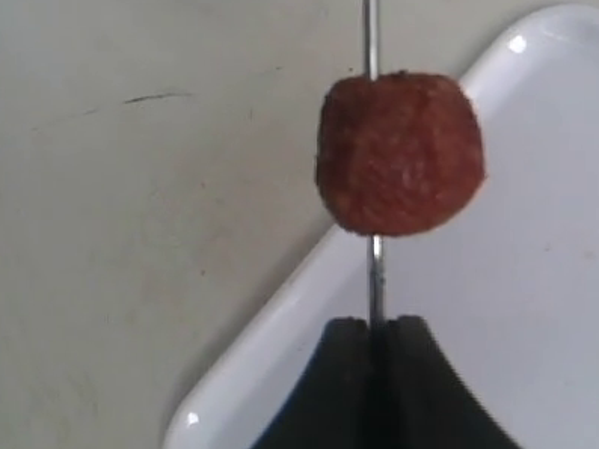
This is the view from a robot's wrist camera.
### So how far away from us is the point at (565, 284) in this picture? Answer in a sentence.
Its depth is about 0.252 m.

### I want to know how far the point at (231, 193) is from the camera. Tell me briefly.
Maybe 0.387 m.

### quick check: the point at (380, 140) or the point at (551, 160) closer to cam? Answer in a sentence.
The point at (380, 140) is closest.

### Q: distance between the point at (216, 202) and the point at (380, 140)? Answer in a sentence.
I get 0.299 m.

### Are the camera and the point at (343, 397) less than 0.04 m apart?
No.

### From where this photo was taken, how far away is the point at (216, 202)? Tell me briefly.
Roughly 0.392 m from the viewpoint.

